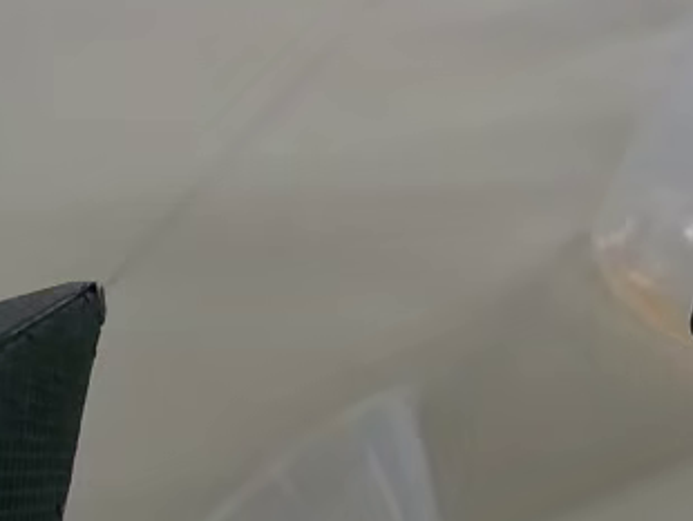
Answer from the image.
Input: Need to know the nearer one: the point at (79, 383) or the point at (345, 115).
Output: In the depth comparison of the point at (79, 383) and the point at (345, 115), the closer one is the point at (79, 383).
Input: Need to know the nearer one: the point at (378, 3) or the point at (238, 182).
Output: In the depth comparison of the point at (378, 3) and the point at (238, 182), the closer one is the point at (238, 182).
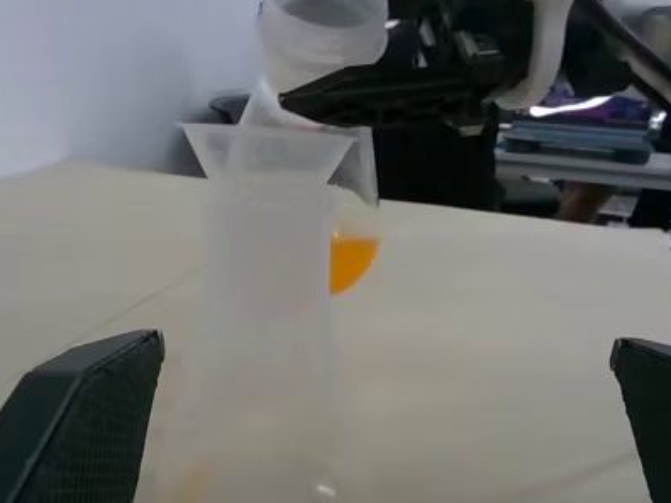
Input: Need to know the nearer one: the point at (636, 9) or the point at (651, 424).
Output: In the depth comparison of the point at (636, 9) and the point at (651, 424), the closer one is the point at (651, 424).
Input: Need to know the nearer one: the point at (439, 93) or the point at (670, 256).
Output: In the depth comparison of the point at (439, 93) and the point at (670, 256), the closer one is the point at (439, 93).
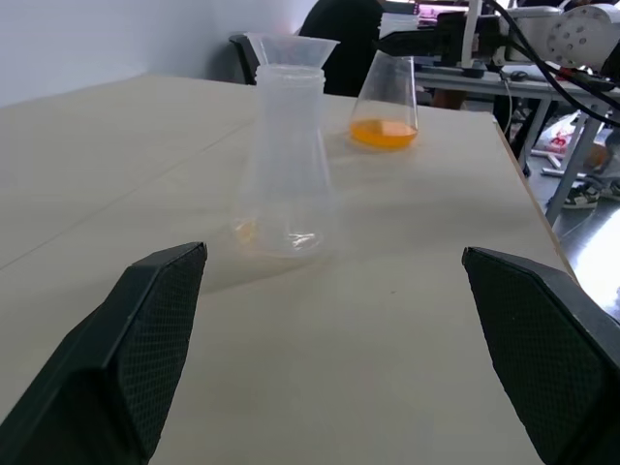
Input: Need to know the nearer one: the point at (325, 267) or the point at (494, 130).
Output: In the depth comparison of the point at (325, 267) and the point at (494, 130), the closer one is the point at (325, 267).
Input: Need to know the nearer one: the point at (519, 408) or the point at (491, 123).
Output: In the depth comparison of the point at (519, 408) and the point at (491, 123), the closer one is the point at (519, 408).
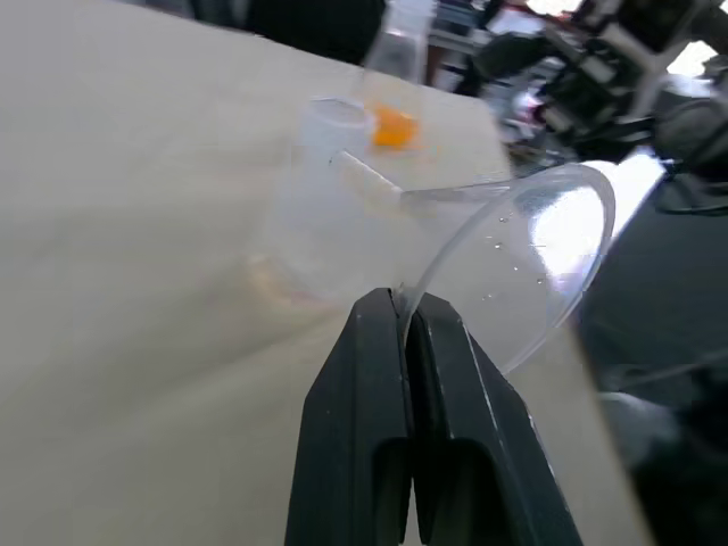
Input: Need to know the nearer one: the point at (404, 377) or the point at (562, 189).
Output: In the depth comparison of the point at (404, 377) and the point at (562, 189), the closer one is the point at (404, 377).
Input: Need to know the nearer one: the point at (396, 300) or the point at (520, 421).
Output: In the depth comparison of the point at (396, 300) and the point at (520, 421), the closer one is the point at (520, 421).
